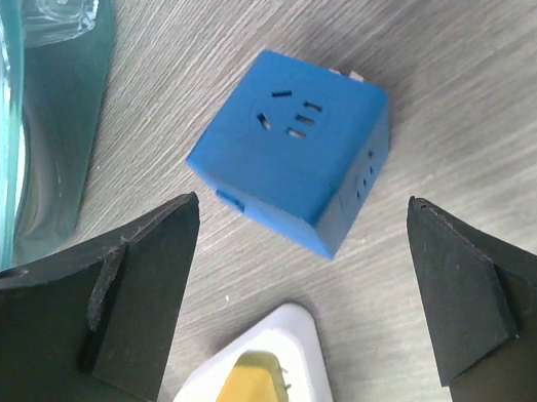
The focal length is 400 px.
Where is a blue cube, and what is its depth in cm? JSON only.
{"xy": [293, 150], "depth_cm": 14.7}
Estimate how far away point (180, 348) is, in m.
0.363
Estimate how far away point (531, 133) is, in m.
0.166
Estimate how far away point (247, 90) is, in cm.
16.3
